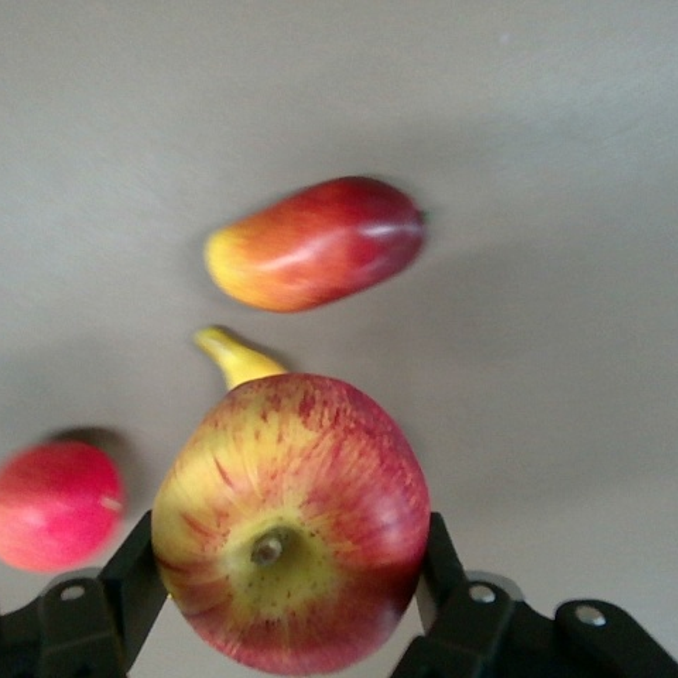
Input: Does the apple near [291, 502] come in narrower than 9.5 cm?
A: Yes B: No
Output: A: Yes
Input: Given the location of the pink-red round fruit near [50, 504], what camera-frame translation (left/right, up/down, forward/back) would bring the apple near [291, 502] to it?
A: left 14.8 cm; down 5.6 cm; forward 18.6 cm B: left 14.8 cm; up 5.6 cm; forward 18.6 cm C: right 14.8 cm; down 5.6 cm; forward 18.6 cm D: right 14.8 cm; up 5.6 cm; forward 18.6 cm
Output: A: left 14.8 cm; down 5.6 cm; forward 18.6 cm
